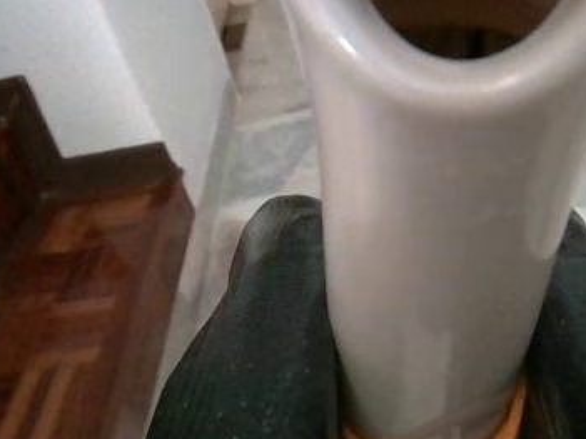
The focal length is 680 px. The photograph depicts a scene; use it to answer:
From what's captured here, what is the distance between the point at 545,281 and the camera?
0.06 m

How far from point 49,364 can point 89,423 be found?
0.12 meters

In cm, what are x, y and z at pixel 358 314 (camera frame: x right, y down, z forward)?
(0.6, 0.8, 6.1)

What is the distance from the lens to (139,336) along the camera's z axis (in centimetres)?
97.9

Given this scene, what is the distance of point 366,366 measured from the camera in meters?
0.06

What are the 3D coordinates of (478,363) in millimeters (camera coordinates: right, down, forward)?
(17, 13, 60)

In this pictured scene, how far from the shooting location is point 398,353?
61 mm

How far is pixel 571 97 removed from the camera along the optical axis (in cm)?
5.9

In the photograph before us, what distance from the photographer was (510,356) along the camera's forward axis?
0.06 m

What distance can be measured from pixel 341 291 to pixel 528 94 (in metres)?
0.02

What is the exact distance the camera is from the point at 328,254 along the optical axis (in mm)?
61

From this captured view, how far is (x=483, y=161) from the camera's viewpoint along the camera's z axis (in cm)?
6.0

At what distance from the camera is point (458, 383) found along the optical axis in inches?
2.43

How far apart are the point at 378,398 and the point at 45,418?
91.0cm

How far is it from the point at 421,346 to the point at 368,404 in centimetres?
1.1

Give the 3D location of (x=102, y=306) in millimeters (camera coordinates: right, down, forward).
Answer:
(-269, 123, 1010)
